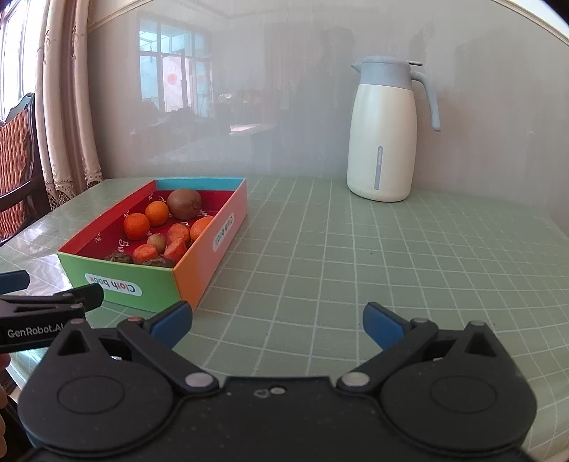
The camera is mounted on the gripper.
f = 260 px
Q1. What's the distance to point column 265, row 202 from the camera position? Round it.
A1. around 46 cm

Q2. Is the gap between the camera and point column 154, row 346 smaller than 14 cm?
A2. yes

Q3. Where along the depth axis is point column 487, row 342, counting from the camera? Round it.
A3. around 6 cm

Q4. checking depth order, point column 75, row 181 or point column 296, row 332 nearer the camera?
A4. point column 296, row 332

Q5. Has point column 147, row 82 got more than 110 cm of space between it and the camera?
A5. no

